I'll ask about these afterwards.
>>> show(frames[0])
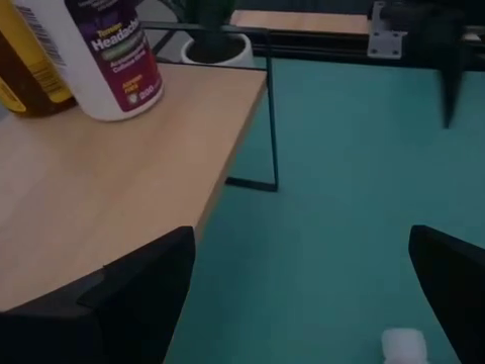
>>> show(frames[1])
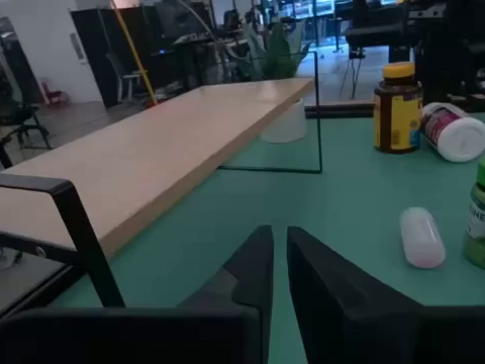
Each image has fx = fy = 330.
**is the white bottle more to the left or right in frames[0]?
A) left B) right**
A

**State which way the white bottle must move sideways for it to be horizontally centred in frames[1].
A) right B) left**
B

